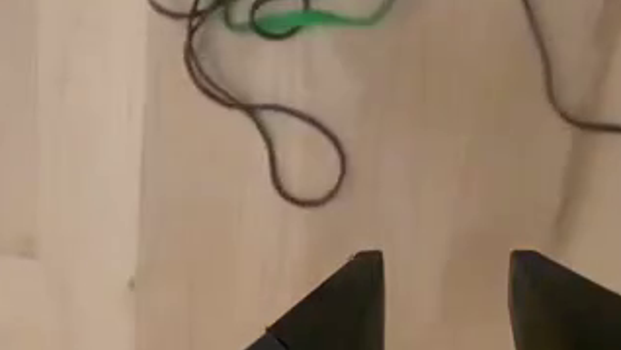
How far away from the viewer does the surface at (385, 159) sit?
~27.5 cm

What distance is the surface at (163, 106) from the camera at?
~28.2 cm

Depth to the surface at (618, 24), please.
~24.7 cm

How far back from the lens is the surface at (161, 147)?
~28.7 cm

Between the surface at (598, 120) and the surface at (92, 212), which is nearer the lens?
the surface at (598, 120)

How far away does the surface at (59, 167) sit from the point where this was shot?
~29.6 cm

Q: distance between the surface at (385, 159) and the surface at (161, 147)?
~9.9 cm

